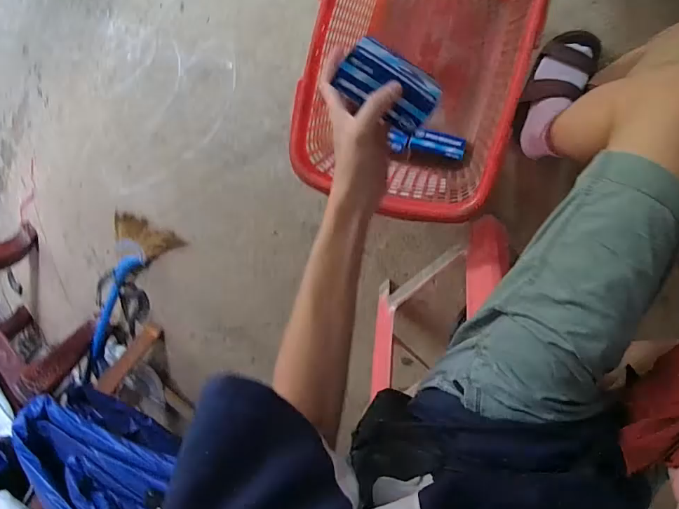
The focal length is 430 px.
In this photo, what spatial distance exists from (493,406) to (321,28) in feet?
1.749

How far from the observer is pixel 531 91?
68.9cm

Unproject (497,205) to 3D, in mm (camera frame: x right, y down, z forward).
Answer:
(315, -99, 818)

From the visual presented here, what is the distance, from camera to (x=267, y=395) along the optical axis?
0.321 m

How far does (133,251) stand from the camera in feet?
3.603

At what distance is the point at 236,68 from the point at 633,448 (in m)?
0.952

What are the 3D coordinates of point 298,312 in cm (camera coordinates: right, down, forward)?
(-3.9, 5.3, 40.0)

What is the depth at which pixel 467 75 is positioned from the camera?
0.729 m

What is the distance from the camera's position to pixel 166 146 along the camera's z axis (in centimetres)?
97.5

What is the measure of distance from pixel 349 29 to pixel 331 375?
1.800 ft

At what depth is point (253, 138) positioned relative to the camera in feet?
2.985

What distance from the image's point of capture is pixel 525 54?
503mm

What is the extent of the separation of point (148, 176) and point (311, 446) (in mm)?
931

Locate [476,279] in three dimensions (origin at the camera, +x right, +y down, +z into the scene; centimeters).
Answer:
(21.5, 4.1, 65.8)

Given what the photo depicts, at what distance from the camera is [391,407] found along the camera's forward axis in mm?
467

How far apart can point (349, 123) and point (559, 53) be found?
0.521m

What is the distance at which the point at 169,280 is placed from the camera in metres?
1.135
